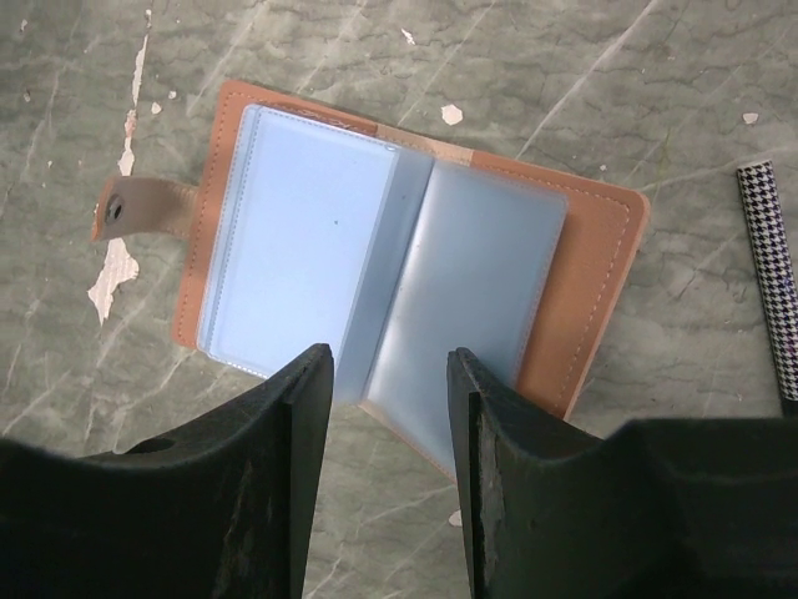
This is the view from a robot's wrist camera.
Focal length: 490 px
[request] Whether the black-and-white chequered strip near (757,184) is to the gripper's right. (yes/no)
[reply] yes
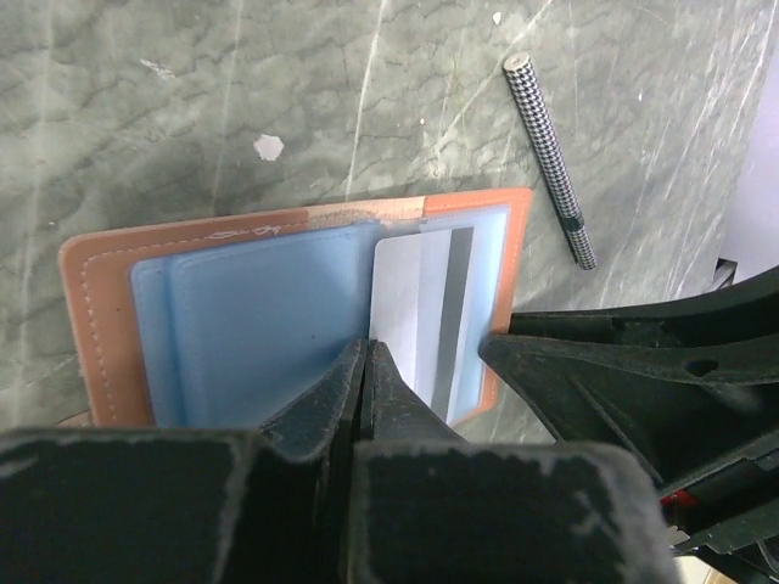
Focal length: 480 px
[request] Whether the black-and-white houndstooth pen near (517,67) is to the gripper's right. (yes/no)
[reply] yes
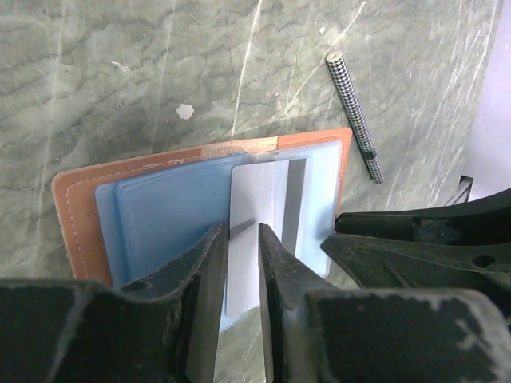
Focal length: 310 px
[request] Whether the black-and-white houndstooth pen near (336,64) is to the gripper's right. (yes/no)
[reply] yes
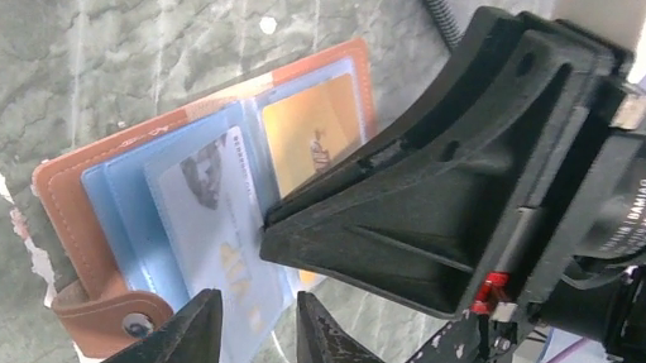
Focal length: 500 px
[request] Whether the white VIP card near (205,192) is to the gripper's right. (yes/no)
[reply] no
